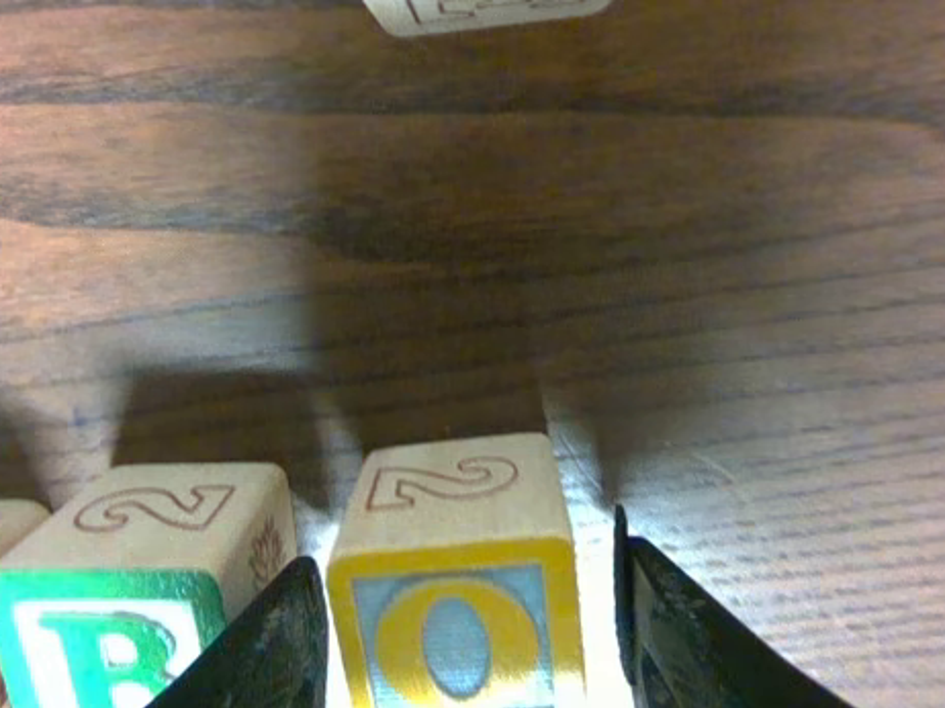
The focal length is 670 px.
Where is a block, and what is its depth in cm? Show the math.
Position in the image: (453, 590)
Endpoints: (330, 600), (572, 579)
Span in the image = √((572 - 330)² + (600 - 579)²) = 243 px
Physical span ≈ 3.0 cm
Depth = focal length · physical span / span in the image = 670 · 3.0 / 243 = 8.3 cm
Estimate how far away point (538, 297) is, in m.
0.099
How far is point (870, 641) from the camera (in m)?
0.113
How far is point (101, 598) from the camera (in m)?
0.081
